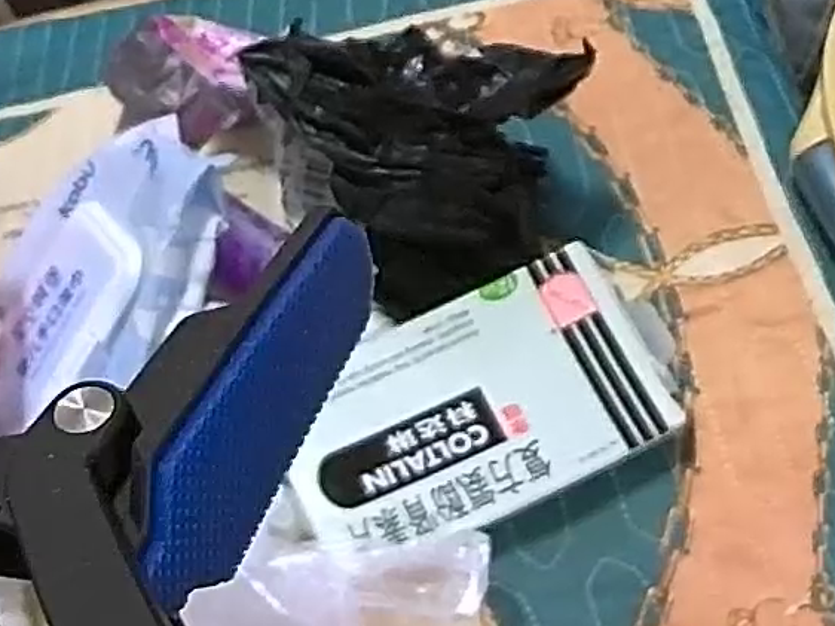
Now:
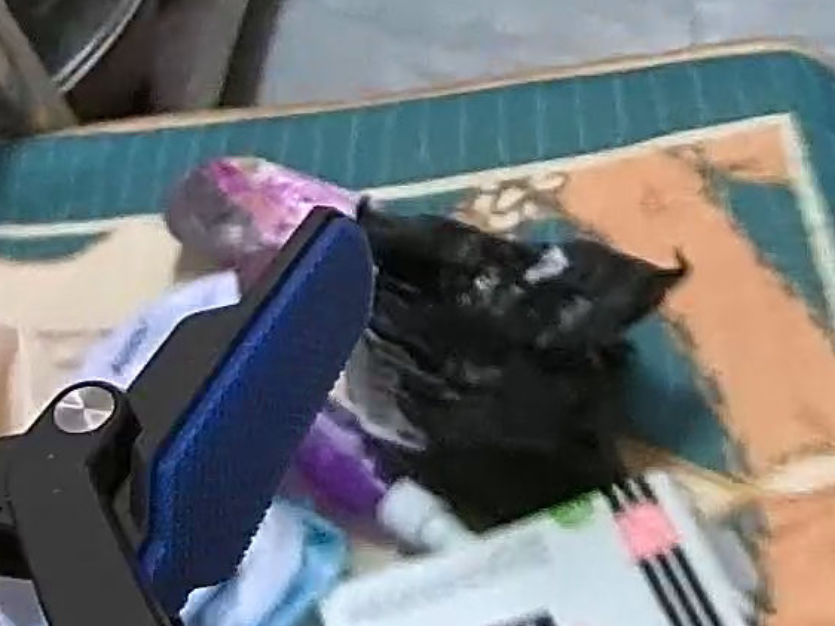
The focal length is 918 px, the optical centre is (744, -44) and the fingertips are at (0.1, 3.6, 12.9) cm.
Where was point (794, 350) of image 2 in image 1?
[699, 150]
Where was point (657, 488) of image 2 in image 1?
[576, 261]
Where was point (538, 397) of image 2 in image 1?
[461, 177]
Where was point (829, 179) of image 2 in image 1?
[725, 3]
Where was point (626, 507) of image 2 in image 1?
[547, 279]
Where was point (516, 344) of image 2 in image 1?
[439, 120]
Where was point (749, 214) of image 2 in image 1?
[652, 37]
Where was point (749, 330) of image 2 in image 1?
[657, 136]
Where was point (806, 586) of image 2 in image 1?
[724, 366]
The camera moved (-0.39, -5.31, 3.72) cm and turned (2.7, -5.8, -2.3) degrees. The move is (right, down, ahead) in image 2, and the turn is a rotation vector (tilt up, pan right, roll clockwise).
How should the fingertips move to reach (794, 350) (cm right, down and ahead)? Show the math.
Match in image 1: (699, 150)
Lens distortion: too large to triangulate
Estimated depth: about 32.5 cm
Right of the camera: about 1.9 cm
Down from the camera: about 14.9 cm
From the fingertips = (right, down, depth) - fingertips = (1.9, 14.9, 32.5) - (0.1, 3.6, 12.9) = (1.8, 11.3, 19.6) cm
Would closing now pinch that exact spot? no
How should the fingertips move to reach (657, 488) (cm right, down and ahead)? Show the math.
Match in image 1: (576, 261)
Lens distortion: too large to triangulate
Estimated depth: about 24.8 cm
Right of the camera: about -2.7 cm
Down from the camera: about 16.4 cm
From the fingertips = (right, down, depth) - fingertips = (-2.7, 16.4, 24.8) - (0.1, 3.6, 12.9) = (-2.8, 12.8, 11.9) cm
Would closing now pinch that exact spot? no
